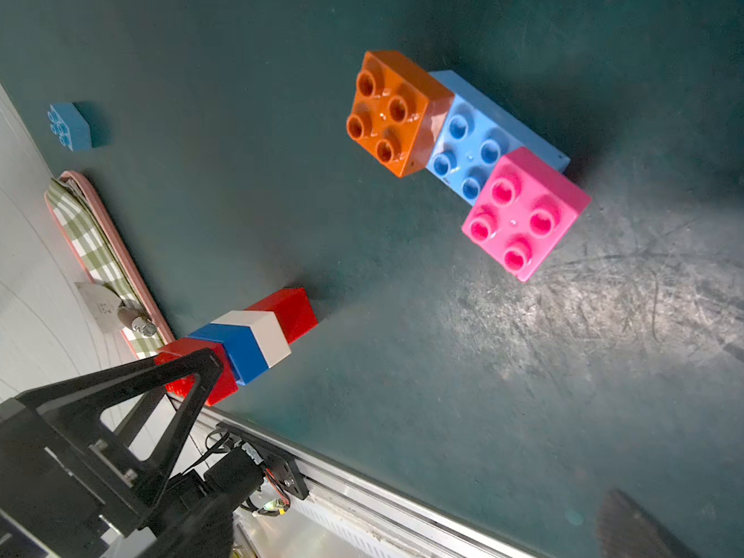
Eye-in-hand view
[request] In a left-right flipped copy of this image, is the gripper to the right or left of the pink brick seen at (x=529, y=204)?
(A) right
(B) left
[reply] A
[request] For a loop over y counting down from height-1 in top-left-origin pixel coordinates, which is reached first, the pink brick seen at (x=529, y=204) or the red lego brick seen at (x=291, y=306)?
(A) the red lego brick
(B) the pink brick
[reply] A
[request] Measuring in pixels up from the bottom edge of the photo, is the orange square brick seen at (x=403, y=102) at a greater height than the pink brick seen at (x=529, y=204)?
(A) no
(B) yes
[reply] B
[request] If the picture were reflected across its vertical centre line, is the orange square brick seen at (x=403, y=102) then to the right or left of the red lego brick seen at (x=291, y=306)?
(A) left
(B) right
[reply] A
[request] A curtain drawn across the picture starting from the left side would cover which first, the orange square brick seen at (x=403, y=102) or the pink brick seen at (x=529, y=204)?
(A) the pink brick
(B) the orange square brick
[reply] B
[request] If the gripper always grabs whichever remaining object is closest to the camera, would it grab the red lego brick seen at (x=291, y=306) earlier than the pink brick seen at (x=529, y=204)?
(A) yes
(B) no
[reply] B
